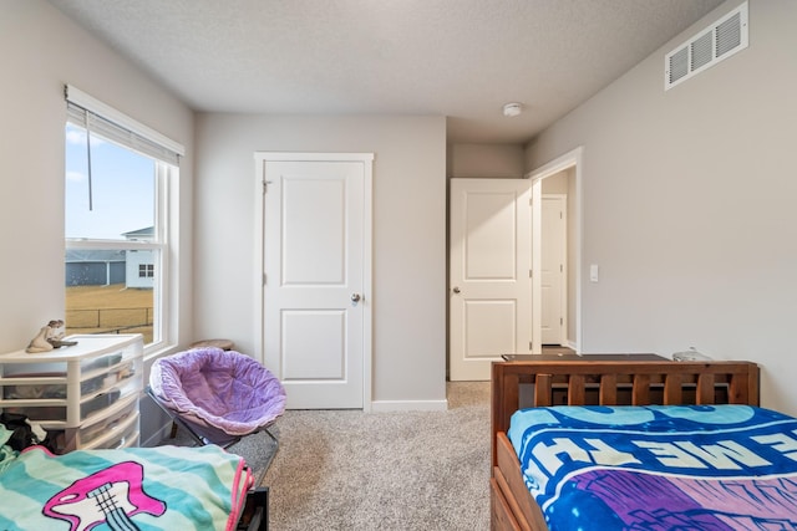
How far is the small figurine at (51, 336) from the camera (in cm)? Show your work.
Edges: (26, 352), (77, 341)
Real size ~ 21.9 cm
Size in the image = sqrt((77 - 26)**2 + (352 - 341)**2) = 52 px
Focal length ~ 340 px
Distance from the camera = focal length * real size / size in the image = 340 * 21.9 / 52 = 143.2 cm
